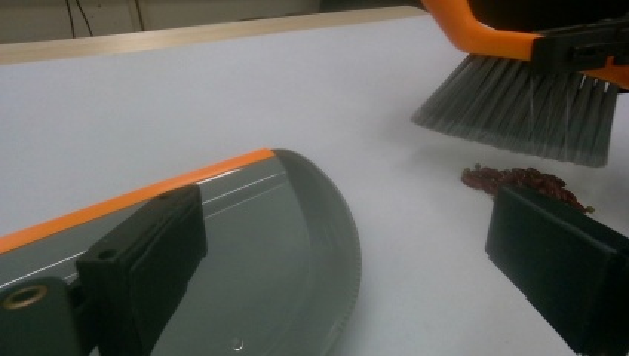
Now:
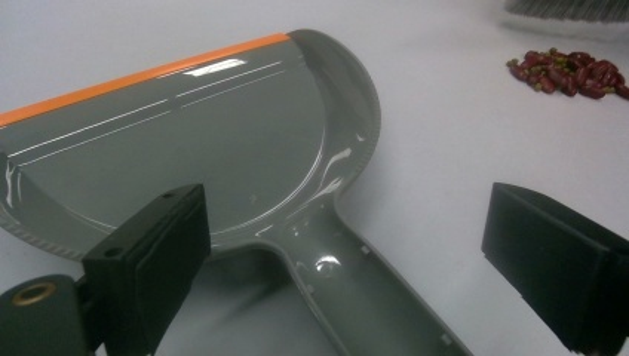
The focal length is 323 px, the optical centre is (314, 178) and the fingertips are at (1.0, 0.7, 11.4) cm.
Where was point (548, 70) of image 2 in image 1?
[502, 181]
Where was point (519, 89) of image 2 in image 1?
[479, 198]
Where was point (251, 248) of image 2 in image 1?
out of view
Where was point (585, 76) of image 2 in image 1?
[536, 186]
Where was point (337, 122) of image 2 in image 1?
[320, 250]
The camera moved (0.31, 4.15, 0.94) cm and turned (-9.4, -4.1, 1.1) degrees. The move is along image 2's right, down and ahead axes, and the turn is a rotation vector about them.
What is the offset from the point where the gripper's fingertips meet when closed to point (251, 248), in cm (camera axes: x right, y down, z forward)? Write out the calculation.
In image 1: out of view, so can't triangulate
Estimated depth ~ 13.5 cm
Right of the camera = (x - centre x) * depth / focal length = (251 - 314) * 13.5 / 323 = -2.6 cm
Down from the camera = (y - centre y) * depth / focal length = (248 - 178) * 13.5 / 323 = 2.9 cm
Offset = (right, down, depth) - fingertips = (-2.6, 2.9, 13.5) - (1.0, 0.7, 11.4) = (-3.6, 2.2, 2.1) cm
Between the fingers? no
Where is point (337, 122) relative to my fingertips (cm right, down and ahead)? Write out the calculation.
In image 1: (320, 250)
Lens distortion: small
Without the rotation = (320, 250) rotated by (9.4, 4.1, -1.1) degrees = (344, 196)
Shift in y = 196 - 122 = 74 px
Pixels from centre = 196 - 178 = 18 px
Depth = (focal length * move down - pixels from centre * move ahead) / shift = (323 * 4.15 - 18 * 0.94) / 74 = (1340.45 - 16.92) / 74 = 1323.53 / 74 = 17.9 cm
Right of the camera = (x - centre x) * depth / focal length = (337 - 314) * 17.9 / 323 = 1.3 cm
Down from the camera = (y - centre y) * depth / focal length = (122 - 178) * 17.9 / 323 = -3.1 cm
Offset = (right, down, depth) - fingertips = (1.3, -3.1, 17.9) - (1.0, 0.7, 11.4) = (0.3, -3.8, 6.5) cm
Between the fingers? no
